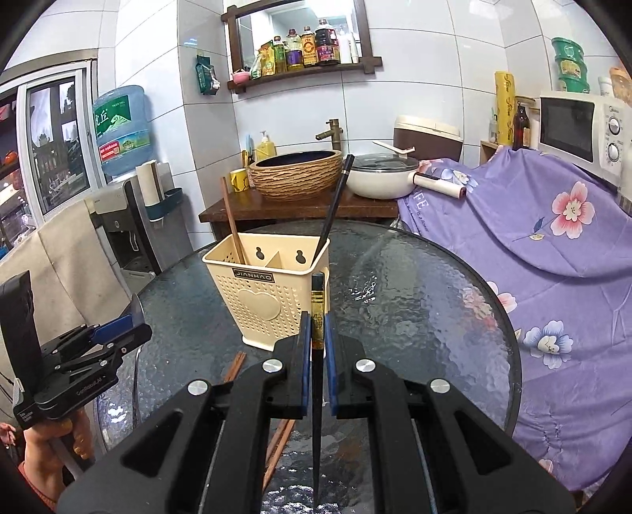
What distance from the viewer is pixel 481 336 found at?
0.975 ft

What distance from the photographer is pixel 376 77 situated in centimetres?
91.1

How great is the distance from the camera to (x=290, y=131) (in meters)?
1.15

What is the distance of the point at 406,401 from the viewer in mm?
61

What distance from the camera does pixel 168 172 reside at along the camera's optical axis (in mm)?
937

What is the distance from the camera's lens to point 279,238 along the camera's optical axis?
12.06 inches

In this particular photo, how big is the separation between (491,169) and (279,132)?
3.396 ft

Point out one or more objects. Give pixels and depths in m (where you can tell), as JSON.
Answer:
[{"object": "holder", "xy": [261, 293], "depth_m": 0.267}, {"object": "black chopstick", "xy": [334, 206], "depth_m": 0.264}, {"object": "purple floral cloth", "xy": [533, 245]}, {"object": "brown chopstick", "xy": [231, 222], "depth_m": 0.322}]

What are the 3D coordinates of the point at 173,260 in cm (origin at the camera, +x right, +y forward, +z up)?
(-67.9, 101.9, -2.4)

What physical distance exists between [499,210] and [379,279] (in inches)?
19.80

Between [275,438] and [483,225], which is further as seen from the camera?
[483,225]

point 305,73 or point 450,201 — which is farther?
point 305,73

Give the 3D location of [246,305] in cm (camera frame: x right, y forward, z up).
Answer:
(-8.7, 29.3, -6.3)

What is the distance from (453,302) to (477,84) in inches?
45.86

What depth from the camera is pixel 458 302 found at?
1.212ft

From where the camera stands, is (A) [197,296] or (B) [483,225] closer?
(A) [197,296]

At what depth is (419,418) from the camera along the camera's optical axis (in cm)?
6.4

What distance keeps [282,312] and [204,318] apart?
0.22 metres
